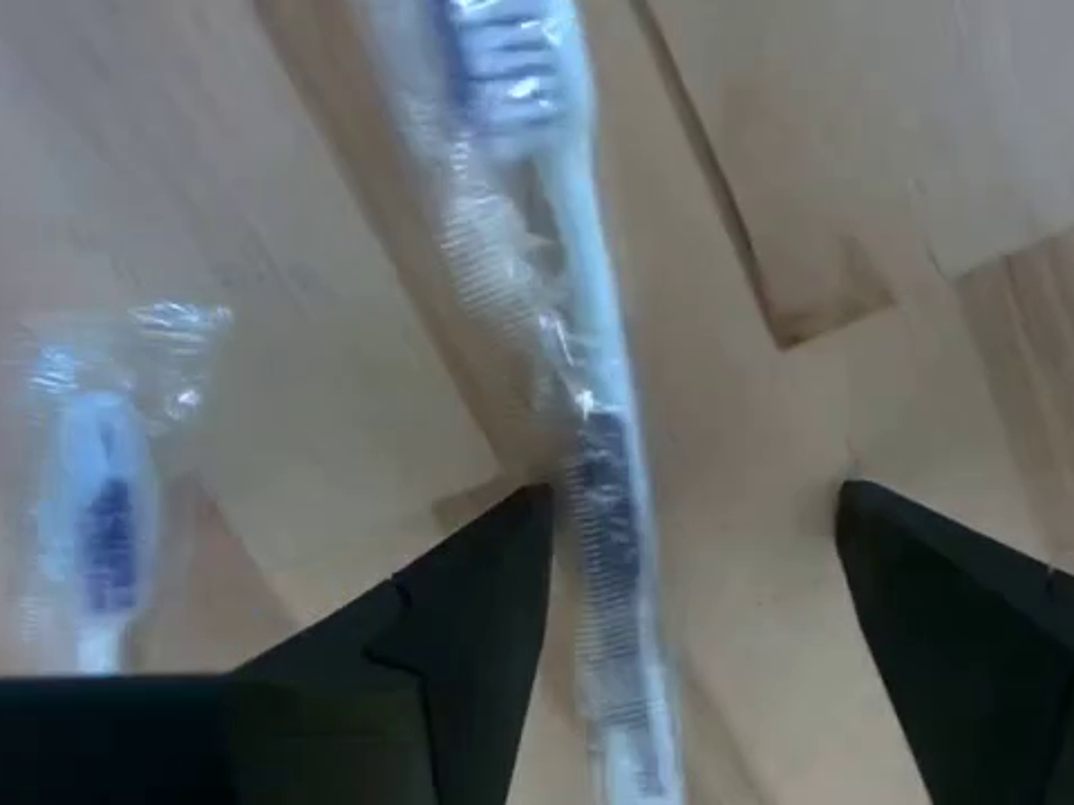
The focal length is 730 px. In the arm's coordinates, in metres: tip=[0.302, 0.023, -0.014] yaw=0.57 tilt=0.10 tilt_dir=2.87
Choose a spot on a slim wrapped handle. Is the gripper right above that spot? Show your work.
Slim wrapped handle: at (591, 448)
Spot straight below the gripper: (713, 517)
Offset right in the picture ≈ -0.019 m
Offset up in the picture ≈ 0.012 m
Picture right, in the arm's axes = (cos(yaw), sin(yaw)) = (cos(0.57), sin(0.57)) = (0.842, 0.540)
Picture up, in the arm's axes = (-sin(yaw), cos(yaw)) = (-0.540, 0.842)
Move = offset right * picture right + offset up * picture up = -0.019 * (0.842, 0.540) + 0.012 * (-0.540, 0.842) = (-0.022, 0.000) m
New position = tip + move = (0.302, 0.023) + (-0.022, 0.000) = (0.280, 0.023) m
Length of the move = sqrt((-0.022)^2 + 0.000^2) = 0.022 m
Lined up (within 0.02 m)? 0.022 >= 0.02, so no
